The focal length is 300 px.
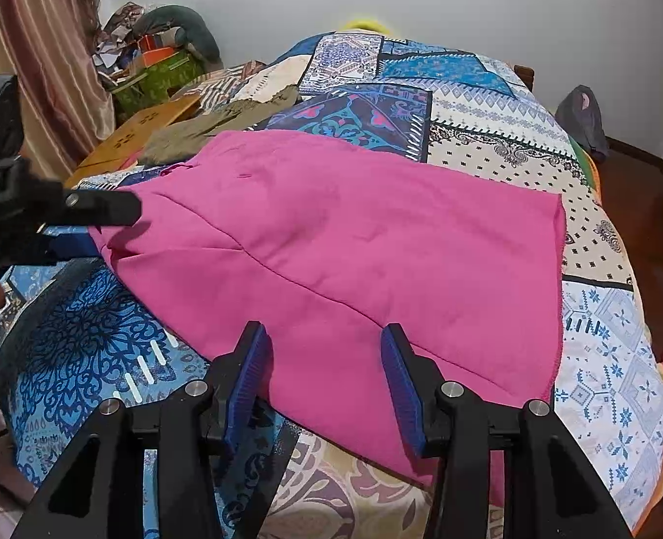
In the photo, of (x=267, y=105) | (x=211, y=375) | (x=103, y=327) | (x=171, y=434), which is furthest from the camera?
(x=267, y=105)

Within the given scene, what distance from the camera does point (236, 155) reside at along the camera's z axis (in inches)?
8.13

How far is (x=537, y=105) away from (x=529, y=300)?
44.3 centimetres

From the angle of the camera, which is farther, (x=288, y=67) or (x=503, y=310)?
(x=288, y=67)

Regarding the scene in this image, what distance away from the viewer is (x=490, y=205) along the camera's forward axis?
0.595 ft

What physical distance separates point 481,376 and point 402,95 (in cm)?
37.6

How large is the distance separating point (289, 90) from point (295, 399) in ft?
1.736

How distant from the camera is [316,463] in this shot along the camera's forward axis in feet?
0.298

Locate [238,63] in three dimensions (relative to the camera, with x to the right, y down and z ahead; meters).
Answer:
(-0.554, -1.239, 1.458)

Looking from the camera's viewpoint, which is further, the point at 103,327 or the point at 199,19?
the point at 199,19

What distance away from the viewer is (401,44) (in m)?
0.625

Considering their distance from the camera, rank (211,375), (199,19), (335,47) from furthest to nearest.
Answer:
(199,19) > (335,47) > (211,375)

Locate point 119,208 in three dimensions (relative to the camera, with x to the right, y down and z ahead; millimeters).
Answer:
(-105, -29, 122)

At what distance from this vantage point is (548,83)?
3.543ft

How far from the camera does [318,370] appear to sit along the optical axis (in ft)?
0.363

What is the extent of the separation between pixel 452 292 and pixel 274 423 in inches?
3.74

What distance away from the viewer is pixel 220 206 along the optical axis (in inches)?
6.27

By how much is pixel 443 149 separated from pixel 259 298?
288 millimetres

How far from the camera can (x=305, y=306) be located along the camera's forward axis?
0.417 ft

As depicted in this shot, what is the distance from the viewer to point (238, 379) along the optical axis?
81mm

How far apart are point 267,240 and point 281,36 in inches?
67.68

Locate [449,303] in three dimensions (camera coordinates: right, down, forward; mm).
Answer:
(53, 16, 129)

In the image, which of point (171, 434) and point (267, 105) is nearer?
point (171, 434)
